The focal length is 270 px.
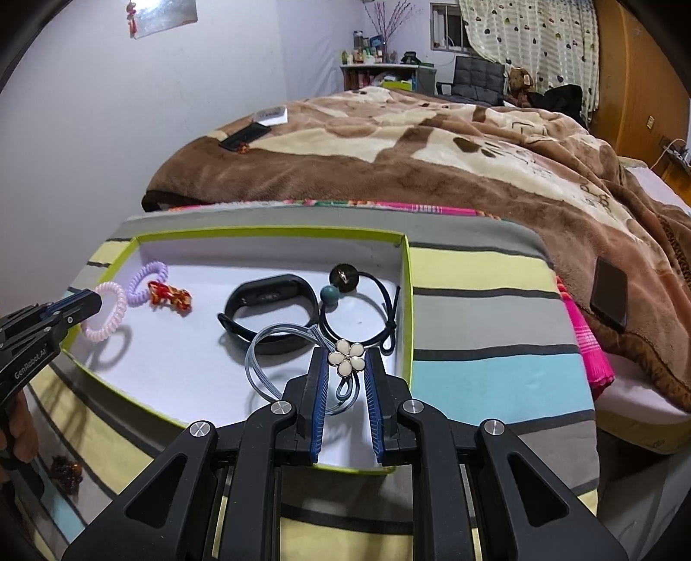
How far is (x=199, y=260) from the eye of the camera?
22.6 cm

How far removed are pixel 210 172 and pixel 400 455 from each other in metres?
0.69

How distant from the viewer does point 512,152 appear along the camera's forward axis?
547mm

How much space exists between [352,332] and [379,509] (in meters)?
0.11

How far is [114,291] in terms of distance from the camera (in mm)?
160

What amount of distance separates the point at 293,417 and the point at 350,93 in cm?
139.1

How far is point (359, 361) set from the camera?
120mm

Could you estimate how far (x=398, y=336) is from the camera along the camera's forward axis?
0.520ft

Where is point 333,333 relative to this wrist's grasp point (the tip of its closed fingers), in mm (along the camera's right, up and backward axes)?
(-8, 10, -35)

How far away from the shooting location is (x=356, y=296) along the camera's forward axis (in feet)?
0.61

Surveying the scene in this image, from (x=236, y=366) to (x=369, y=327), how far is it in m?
0.09

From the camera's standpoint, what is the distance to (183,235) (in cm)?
21.6

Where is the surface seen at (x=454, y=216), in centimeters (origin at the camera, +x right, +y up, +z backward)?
(11.1, 7.4, -24.2)

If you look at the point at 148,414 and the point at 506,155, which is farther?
the point at 506,155

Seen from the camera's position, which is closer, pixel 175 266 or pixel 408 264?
pixel 408 264

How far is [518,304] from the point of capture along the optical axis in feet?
0.56

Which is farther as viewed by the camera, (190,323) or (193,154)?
(193,154)

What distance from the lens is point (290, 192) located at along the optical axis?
43.6 centimetres

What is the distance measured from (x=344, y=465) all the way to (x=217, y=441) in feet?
0.26

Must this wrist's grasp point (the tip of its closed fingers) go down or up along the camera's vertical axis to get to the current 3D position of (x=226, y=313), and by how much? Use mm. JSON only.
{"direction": "up", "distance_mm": 21}

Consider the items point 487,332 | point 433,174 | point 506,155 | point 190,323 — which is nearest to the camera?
point 487,332

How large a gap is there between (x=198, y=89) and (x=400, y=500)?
177.0 centimetres

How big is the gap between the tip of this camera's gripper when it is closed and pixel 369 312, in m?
0.06

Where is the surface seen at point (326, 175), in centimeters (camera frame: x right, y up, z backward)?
(-3.1, 20.3, -44.0)

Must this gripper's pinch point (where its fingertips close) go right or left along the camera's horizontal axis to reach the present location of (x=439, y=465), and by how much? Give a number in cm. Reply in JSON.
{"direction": "right", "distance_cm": 2.1}

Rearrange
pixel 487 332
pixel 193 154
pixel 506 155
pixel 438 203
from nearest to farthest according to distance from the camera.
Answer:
pixel 487 332 < pixel 438 203 < pixel 506 155 < pixel 193 154

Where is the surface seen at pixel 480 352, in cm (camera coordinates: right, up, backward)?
(8.6, -3.9, -15.0)
